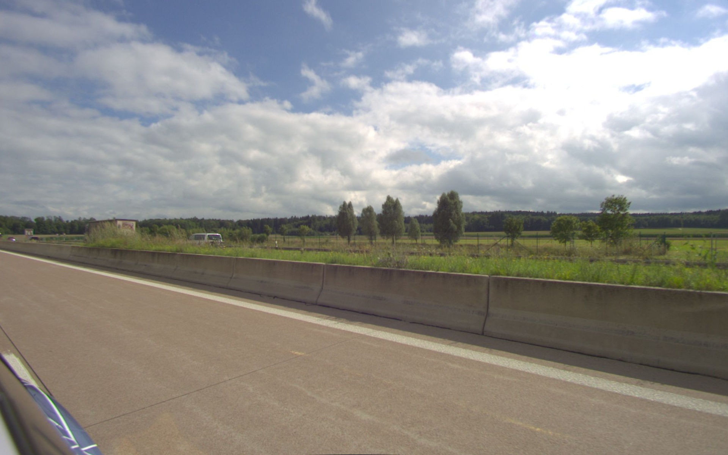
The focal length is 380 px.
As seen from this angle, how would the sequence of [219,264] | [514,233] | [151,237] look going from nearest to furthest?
[219,264]
[151,237]
[514,233]

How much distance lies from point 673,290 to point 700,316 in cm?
33

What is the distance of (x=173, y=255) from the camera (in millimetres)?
12589

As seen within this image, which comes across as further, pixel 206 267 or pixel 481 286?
pixel 206 267

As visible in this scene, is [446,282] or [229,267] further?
[229,267]

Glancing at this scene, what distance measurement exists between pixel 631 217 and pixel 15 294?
53.5 metres

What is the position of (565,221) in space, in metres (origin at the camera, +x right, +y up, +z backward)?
(31.42, 0.75, -57.54)

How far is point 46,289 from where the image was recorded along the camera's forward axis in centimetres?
1043

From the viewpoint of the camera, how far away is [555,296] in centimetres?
487

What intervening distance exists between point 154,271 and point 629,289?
536 inches

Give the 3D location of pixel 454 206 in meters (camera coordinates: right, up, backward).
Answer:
(19.68, 3.90, -77.82)

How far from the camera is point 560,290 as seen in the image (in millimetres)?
4867

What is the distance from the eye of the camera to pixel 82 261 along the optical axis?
19543mm

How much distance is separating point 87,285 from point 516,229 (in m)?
68.3

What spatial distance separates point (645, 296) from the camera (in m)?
4.28

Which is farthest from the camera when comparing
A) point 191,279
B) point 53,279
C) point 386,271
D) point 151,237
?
point 151,237

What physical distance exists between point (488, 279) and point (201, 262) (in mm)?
8670

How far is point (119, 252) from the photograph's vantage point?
16.2 m

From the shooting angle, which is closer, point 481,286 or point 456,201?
point 481,286

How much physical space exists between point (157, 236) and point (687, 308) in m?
18.4

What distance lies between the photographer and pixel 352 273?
284 inches

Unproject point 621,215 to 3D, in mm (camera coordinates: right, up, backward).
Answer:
(31379, 1197, -45123)

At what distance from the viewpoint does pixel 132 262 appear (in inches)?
590
